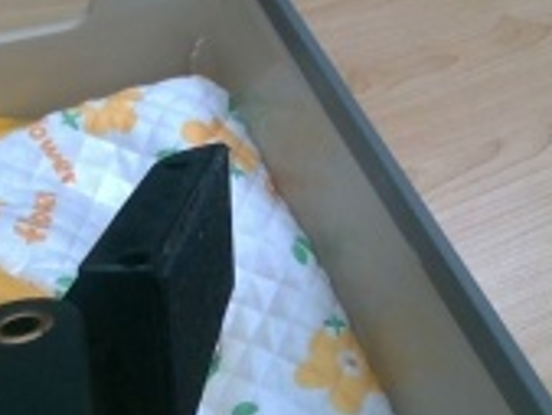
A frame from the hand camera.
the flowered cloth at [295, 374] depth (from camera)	0.221 m.
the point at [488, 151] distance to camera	0.321 m.
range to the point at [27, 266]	0.205 m.
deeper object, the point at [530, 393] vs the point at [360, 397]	The point at [360, 397].
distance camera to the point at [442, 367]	0.195 m.
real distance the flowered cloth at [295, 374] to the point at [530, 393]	0.080 m.
